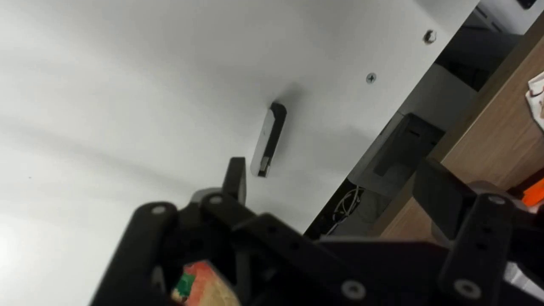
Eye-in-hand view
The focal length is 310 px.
Between the peach @ (208, 286) and the spot at pixel (400, 249), the one closer to the camera is the spot at pixel (400, 249).
Comparing the spot at pixel (447, 147) and the stick @ (269, 137), the more distant object is the spot at pixel (447, 147).
Depth-wise, the spot at pixel (406, 39) exceeds the spot at pixel (328, 253) by 0.141 m.
In the real scene, the stick @ (269, 137) and the peach @ (208, 286) are separated by 0.114 m, point to point.
Of the spot at pixel (328, 95) and the spot at pixel (107, 134), the camera is farther from the spot at pixel (328, 95).
From where the picture was taken, the spot at pixel (13, 83) is about 0.169 m away.
